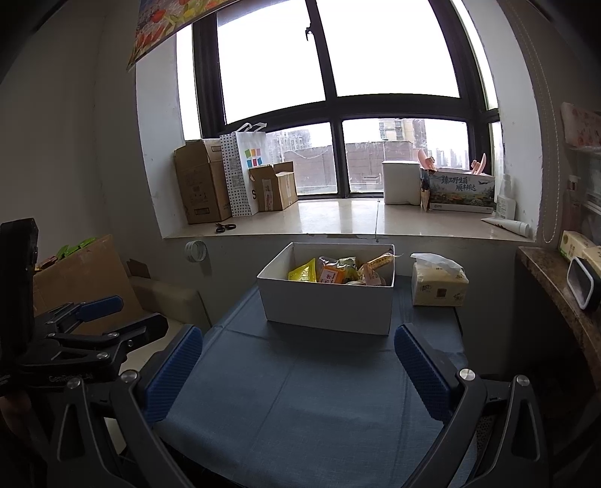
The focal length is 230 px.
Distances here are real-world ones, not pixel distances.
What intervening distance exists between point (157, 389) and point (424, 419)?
1.193 ft

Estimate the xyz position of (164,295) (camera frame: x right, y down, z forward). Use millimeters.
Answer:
(-638, 173, 981)

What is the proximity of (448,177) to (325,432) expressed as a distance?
89.0cm

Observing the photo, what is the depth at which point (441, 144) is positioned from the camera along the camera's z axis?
865 millimetres

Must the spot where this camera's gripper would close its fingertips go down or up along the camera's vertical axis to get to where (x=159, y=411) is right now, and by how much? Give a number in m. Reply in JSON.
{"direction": "down", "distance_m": 0.021}

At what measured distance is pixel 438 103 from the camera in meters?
0.740

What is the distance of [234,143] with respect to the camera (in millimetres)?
894

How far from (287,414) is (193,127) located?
1.400m

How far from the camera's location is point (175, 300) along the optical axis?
37.54 inches

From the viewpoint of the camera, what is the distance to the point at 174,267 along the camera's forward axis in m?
1.001

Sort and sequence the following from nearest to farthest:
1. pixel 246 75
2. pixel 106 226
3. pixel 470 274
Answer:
pixel 470 274 < pixel 246 75 < pixel 106 226

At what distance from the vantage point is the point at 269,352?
1.467 ft

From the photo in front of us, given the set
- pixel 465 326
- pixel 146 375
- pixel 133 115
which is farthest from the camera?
pixel 133 115

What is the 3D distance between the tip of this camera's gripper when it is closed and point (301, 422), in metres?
0.270

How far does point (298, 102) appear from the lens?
1.013m

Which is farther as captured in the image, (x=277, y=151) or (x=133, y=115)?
(x=277, y=151)

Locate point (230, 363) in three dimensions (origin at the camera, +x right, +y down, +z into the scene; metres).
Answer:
(-0.134, 0.212, 0.424)

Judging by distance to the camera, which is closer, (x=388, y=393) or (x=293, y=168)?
(x=388, y=393)

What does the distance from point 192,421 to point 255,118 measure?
4.413 feet

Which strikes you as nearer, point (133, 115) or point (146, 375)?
point (146, 375)

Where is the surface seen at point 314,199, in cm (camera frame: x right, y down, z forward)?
(10.0, -32.0, 118.9)

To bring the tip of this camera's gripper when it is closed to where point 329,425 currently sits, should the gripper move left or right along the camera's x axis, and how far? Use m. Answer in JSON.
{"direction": "right", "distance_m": 0.050}

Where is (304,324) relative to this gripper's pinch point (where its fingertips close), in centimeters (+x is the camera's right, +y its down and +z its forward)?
(1.8, 10.7, 37.4)

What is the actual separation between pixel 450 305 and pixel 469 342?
363 mm

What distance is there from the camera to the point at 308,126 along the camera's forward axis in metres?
1.058

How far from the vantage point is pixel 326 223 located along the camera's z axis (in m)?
0.763

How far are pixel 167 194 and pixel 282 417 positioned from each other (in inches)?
41.00
